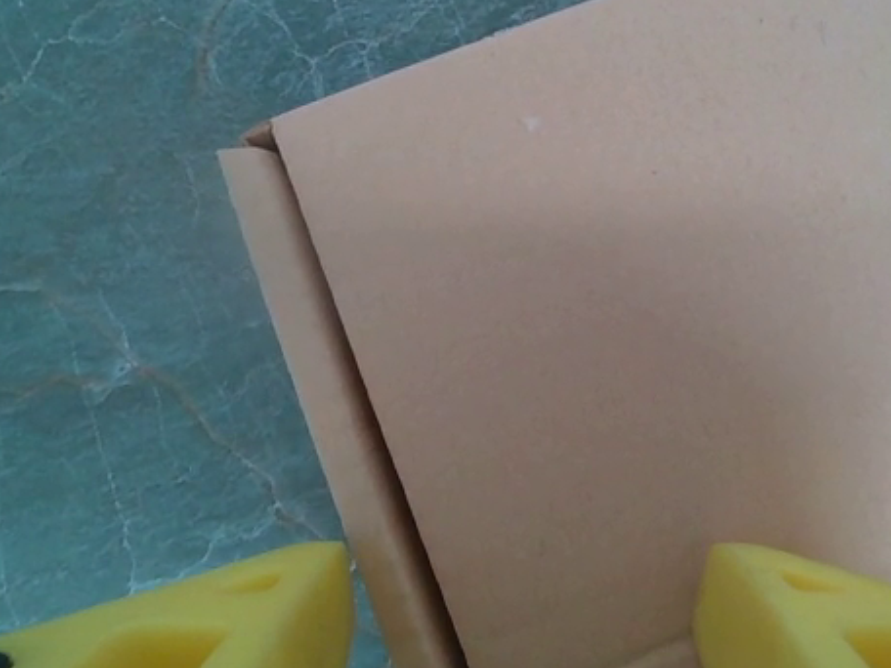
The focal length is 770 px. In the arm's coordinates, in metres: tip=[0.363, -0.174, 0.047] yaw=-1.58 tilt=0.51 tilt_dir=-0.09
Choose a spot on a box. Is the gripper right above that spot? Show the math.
Box: pixel (761, 249)
Spot straight below the gripper: (529, 579)
Offset right in the picture ≈ 0.029 m
Offset up in the picture ≈ 0.040 m
Picture right, in the arm's axes = (cos(yaw), sin(yaw)) = (cos(-1.58), sin(-1.58)) = (-0.009, -1.000)
Picture up, in the arm's axes = (-sin(yaw), cos(yaw)) = (1.000, -0.009)
Move = offset right * picture right + offset up * picture up = 0.029 * (-0.009, -1.000) + 0.040 * (1.000, -0.009) = (0.040, -0.029) m
New position = tip + move = (0.363, -0.174) + (0.040, -0.029) = (0.403, -0.203) m
Length of the move = sqrt(0.040^2 + (-0.029)^2) = 0.049 m
Lined up (within 0.02 m)? 0.049 >= 0.02, so no
